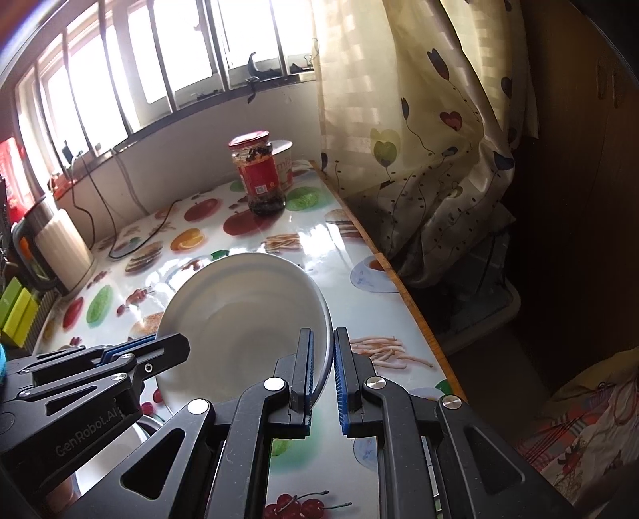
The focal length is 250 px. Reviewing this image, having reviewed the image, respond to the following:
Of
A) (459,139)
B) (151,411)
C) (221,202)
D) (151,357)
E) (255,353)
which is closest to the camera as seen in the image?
(151,357)

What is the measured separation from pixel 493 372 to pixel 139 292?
1025 mm

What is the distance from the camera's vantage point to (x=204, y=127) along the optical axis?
1.536ft

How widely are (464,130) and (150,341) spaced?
573 millimetres

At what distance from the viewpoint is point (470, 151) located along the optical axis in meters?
0.376

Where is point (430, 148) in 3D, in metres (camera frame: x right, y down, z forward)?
(0.213, -0.235, 0.394)

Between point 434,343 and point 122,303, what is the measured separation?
441 millimetres

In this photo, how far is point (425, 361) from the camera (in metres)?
0.189

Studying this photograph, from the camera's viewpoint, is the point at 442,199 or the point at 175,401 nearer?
the point at 175,401

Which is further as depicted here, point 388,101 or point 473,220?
point 473,220

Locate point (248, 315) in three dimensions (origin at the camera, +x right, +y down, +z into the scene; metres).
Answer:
(-0.046, 0.029, 0.153)

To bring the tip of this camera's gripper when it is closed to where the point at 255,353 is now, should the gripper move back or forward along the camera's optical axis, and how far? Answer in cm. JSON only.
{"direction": "forward", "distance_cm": 2.2}

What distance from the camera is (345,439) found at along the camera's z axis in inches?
6.17

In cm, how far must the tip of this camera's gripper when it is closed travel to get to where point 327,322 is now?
2.0

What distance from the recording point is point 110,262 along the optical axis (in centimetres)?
41.0

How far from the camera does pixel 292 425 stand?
65 millimetres

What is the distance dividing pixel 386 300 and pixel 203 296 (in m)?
0.173

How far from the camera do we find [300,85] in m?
0.458

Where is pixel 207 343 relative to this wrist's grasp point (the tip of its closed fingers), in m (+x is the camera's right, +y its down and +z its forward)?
(-0.076, 0.012, 0.018)

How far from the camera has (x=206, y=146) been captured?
1.639ft

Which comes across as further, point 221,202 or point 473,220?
point 221,202

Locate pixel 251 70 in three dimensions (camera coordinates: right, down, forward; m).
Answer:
(-0.171, -0.503, 0.444)

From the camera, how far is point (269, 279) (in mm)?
147

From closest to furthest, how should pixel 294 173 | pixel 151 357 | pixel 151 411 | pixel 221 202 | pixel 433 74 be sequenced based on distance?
pixel 151 357 < pixel 151 411 < pixel 433 74 < pixel 221 202 < pixel 294 173

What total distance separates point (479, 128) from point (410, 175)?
0.592ft

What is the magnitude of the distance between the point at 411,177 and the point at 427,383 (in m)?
0.375

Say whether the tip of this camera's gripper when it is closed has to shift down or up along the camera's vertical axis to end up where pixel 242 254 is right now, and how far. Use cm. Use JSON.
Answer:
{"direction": "up", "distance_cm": 4.7}
